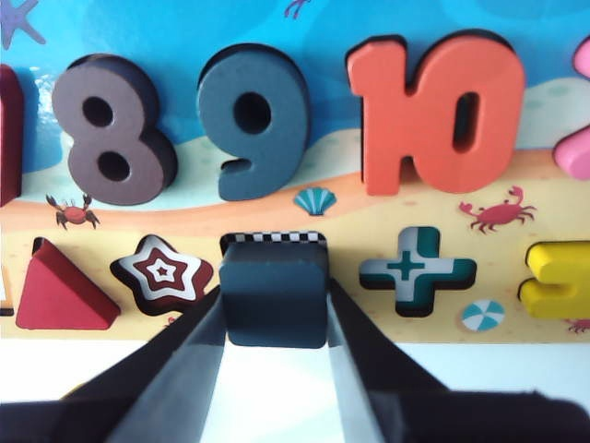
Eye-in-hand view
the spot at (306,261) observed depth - 11.2 centimeters
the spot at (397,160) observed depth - 10.8 centimeters
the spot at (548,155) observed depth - 11.3 centimeters
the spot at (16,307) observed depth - 15.5 centimeters
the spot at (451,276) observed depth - 13.4 centimeters
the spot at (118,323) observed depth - 15.4 centimeters
